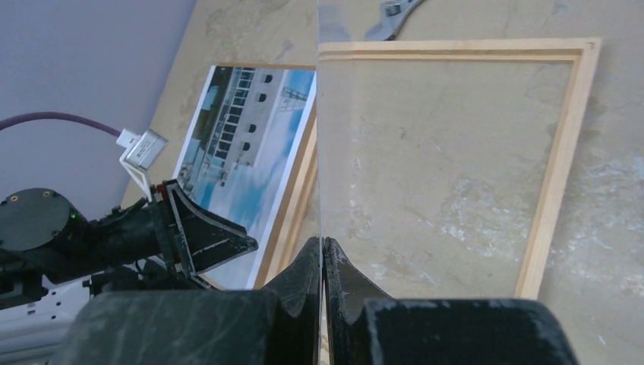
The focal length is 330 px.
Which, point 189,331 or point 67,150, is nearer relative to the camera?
point 189,331

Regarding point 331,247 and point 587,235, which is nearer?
point 331,247

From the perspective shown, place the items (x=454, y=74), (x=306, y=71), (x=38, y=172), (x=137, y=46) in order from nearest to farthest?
1. (x=454, y=74)
2. (x=306, y=71)
3. (x=38, y=172)
4. (x=137, y=46)

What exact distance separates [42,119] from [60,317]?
15.65 inches

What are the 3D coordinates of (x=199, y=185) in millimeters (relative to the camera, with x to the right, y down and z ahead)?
(-252, -4, 645)

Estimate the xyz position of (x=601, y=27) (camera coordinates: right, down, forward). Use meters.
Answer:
(0.307, -0.178, 0.365)

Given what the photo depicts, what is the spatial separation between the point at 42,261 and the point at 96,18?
594 mm

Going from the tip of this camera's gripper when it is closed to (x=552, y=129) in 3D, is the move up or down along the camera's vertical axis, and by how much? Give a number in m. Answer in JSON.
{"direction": "up", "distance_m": 0.091}

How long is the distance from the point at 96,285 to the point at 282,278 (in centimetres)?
55.4

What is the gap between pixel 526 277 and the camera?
35.2cm

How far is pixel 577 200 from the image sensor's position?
1.128 ft

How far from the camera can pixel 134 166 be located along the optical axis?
33.9 cm

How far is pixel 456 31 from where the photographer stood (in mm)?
450

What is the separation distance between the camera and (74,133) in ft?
2.246

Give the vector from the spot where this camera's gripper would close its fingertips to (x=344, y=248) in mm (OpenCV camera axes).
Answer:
(25, 61, 323)

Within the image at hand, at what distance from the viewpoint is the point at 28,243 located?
273mm

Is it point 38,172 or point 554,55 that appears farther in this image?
point 38,172

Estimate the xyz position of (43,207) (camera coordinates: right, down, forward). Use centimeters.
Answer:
(-25.2, 1.8, 28.9)

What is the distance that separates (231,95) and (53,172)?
1.331ft

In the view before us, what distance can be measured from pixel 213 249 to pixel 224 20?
0.567 meters

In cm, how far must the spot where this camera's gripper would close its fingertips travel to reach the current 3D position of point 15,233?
29.2

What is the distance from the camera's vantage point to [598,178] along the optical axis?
0.339 m

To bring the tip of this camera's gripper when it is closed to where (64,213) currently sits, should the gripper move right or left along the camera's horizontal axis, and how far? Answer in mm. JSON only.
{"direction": "left", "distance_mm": 231}

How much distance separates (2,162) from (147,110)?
28.6 cm

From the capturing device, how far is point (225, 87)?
662 mm

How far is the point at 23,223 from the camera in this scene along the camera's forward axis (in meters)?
0.280

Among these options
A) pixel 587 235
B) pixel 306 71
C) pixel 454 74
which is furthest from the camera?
pixel 306 71
